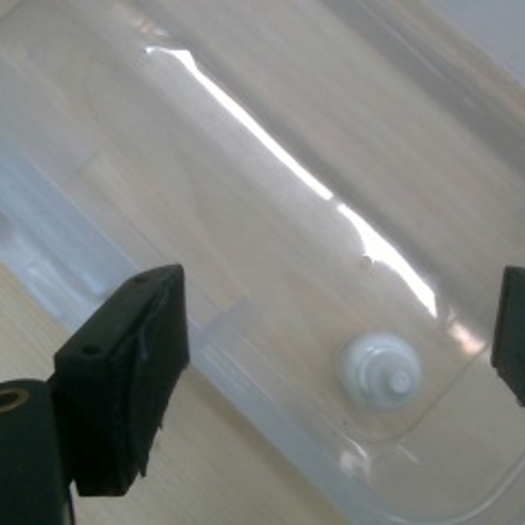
the small white cap grasp width:
39 mm
distance camera to the small white cap:
234 mm
